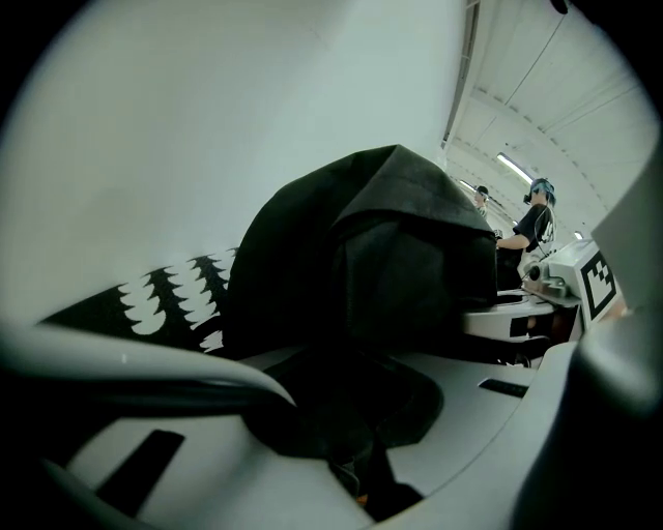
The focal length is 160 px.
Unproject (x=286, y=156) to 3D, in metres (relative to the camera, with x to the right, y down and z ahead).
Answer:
(-0.082, -0.193, 0.244)

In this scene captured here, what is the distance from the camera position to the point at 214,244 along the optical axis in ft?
0.710

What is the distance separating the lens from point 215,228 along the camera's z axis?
0.207 meters

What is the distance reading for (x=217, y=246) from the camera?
22.0 centimetres

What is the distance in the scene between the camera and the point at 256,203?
244 mm

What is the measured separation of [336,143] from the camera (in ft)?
1.037

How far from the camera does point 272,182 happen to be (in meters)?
0.250

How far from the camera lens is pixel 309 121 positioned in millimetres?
240

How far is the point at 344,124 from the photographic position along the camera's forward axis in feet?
1.000

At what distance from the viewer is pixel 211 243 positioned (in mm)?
211
